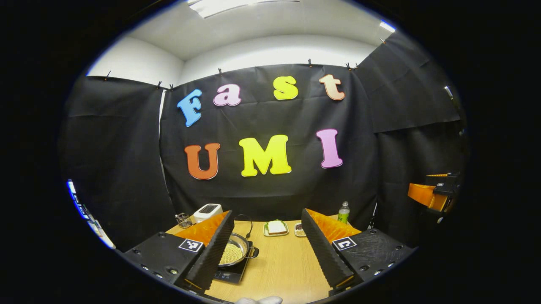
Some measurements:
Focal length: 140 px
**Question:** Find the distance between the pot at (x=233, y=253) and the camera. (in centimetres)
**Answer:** approximately 42.8 cm

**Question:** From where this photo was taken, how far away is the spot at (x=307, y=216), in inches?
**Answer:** approximately 4.9 in

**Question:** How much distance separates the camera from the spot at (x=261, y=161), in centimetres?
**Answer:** approximately 93.7 cm

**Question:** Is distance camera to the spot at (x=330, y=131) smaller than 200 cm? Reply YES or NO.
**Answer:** YES

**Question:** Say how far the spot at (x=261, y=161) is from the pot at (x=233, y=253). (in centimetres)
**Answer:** approximately 68.6 cm

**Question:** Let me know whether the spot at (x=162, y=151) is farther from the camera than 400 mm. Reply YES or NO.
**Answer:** YES

